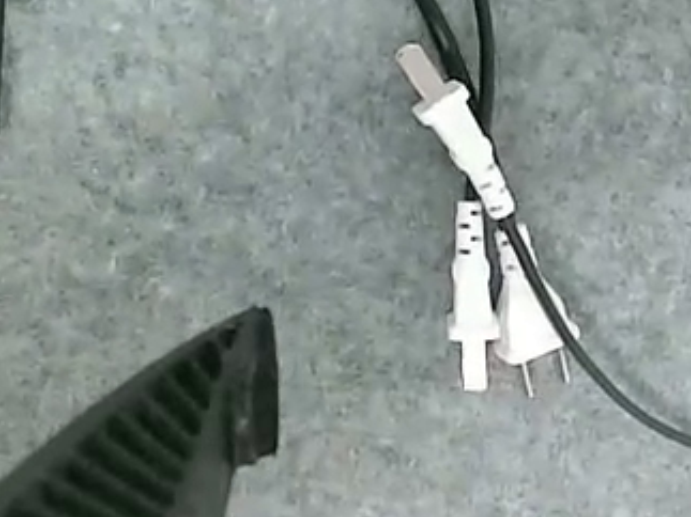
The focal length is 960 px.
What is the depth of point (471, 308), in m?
0.269
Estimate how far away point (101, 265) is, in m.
0.257
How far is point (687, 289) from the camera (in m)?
0.309
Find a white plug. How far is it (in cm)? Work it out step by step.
Position in the image: (473, 325)
Opposite edges: (473, 201), (473, 389)
Size in the image = 389 - 201 = 188 px
Physical size ≈ 5.3 cm
Distance = focal length * physical size / size in the image = 960 * 5.3 / 188 = 27.1 cm
